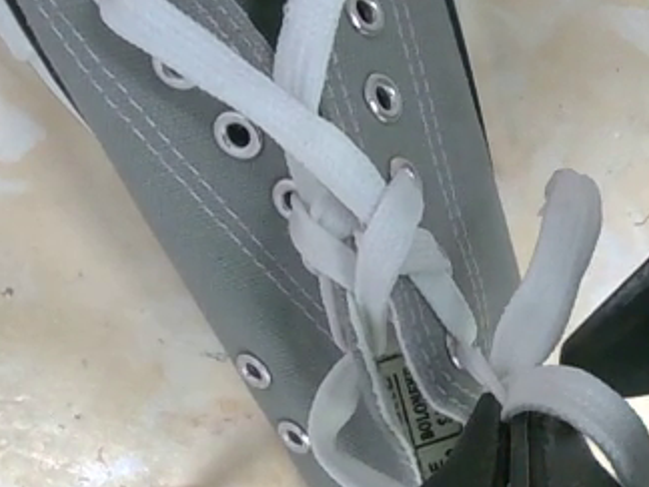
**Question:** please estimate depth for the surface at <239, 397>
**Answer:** 23.7 centimeters

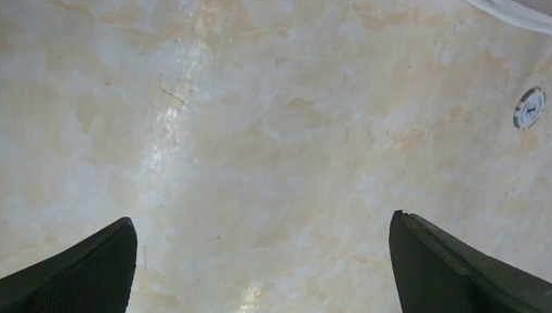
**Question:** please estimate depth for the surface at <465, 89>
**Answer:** 37.6 centimeters

